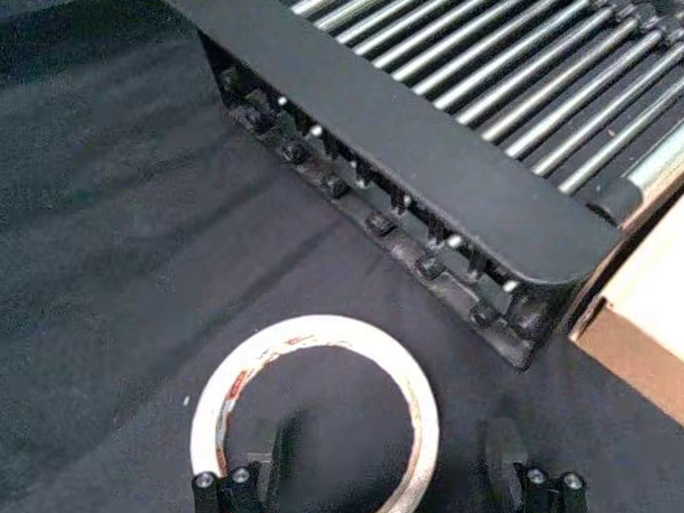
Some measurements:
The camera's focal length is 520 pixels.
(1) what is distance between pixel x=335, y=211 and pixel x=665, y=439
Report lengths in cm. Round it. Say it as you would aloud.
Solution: Seventeen centimetres
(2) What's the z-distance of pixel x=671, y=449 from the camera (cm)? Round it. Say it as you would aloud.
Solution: Eighteen centimetres
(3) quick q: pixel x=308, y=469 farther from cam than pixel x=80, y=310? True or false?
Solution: False
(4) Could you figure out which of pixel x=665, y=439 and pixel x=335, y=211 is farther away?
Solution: Pixel x=335, y=211
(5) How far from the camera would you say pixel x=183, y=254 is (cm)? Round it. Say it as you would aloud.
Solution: Twenty-six centimetres
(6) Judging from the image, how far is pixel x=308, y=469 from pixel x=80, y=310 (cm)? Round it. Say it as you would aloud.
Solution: Thirteen centimetres
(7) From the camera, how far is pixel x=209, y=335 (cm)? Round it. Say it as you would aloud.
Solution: Twenty-three centimetres
